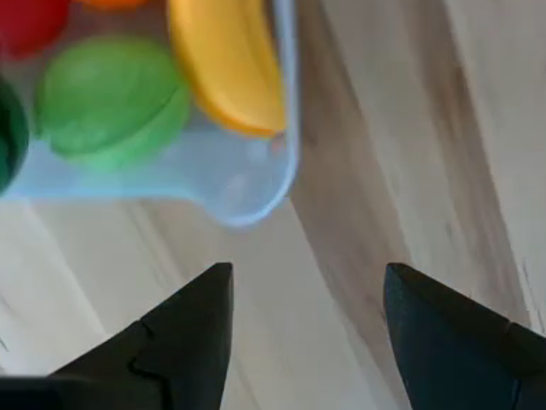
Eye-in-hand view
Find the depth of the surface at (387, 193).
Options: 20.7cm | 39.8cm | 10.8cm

20.7cm

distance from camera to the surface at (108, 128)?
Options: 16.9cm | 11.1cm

16.9cm

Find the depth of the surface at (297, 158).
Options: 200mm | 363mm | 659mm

200mm

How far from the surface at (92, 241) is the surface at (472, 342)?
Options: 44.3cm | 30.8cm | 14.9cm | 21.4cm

21.4cm

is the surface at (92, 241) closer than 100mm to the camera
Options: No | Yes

No

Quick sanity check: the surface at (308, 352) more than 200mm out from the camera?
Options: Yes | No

Yes

